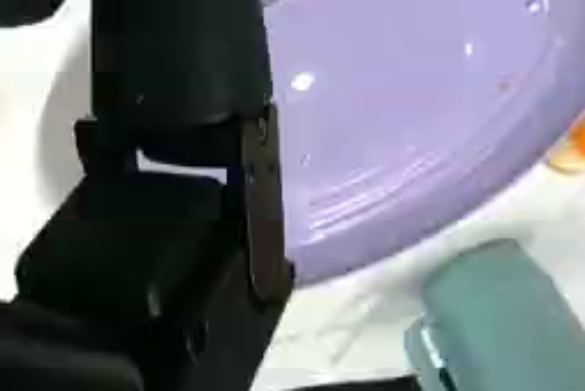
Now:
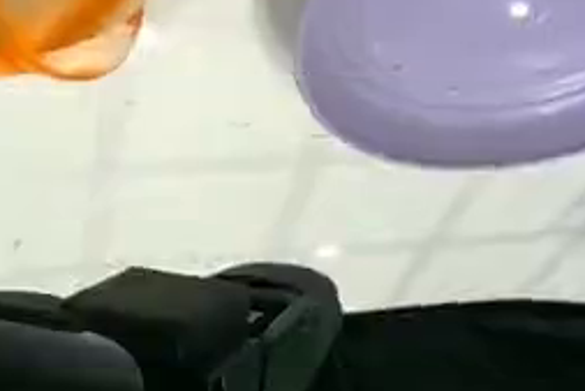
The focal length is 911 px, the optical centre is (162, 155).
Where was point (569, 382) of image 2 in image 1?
out of view
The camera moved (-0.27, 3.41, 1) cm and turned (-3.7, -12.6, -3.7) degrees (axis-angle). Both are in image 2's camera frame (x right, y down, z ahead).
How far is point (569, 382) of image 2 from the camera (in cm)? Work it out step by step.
Match in image 1: out of view, so can't triangulate
Depth ≈ 86.6 cm
